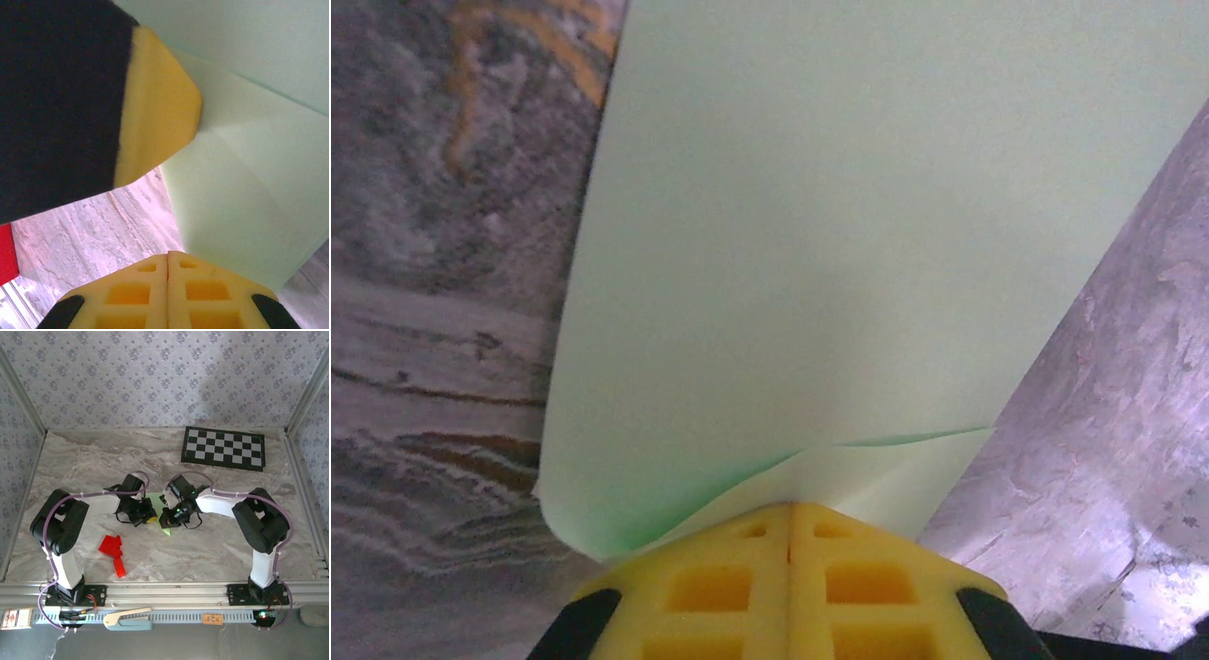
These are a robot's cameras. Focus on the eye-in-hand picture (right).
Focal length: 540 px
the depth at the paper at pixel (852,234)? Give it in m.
Approx. 0.07 meters.
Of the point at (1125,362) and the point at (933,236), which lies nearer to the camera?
The point at (933,236).
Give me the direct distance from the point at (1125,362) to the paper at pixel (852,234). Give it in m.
Approx. 0.14 meters.
